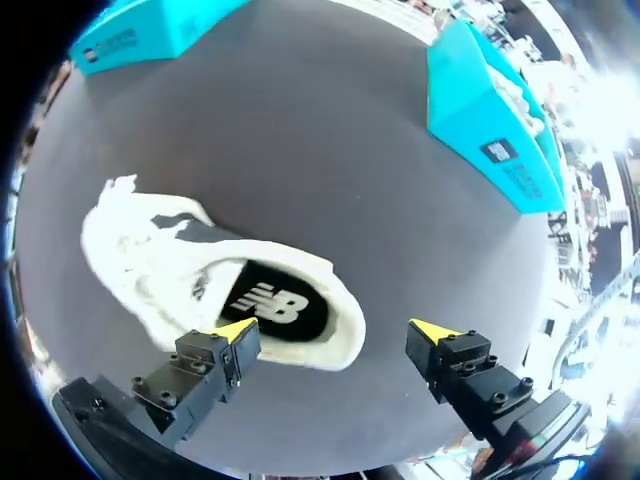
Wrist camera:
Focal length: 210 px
**Please tell me the depth of the spot at pixel (368, 130) as seen from the camera. Measure in cm.**
about 23.6 centimeters

**the camera and the spot at pixel (470, 178) less than 20 centimeters apart? True or false?**
false

**I'd like the distance from the camera to the spot at pixel (448, 312). Measure in cm.**
about 27.8 centimeters

**Please compute the straight-line distance between the spot at pixel (316, 254) and the spot at pixel (387, 301). Measure in cm.**
about 10.5 centimeters

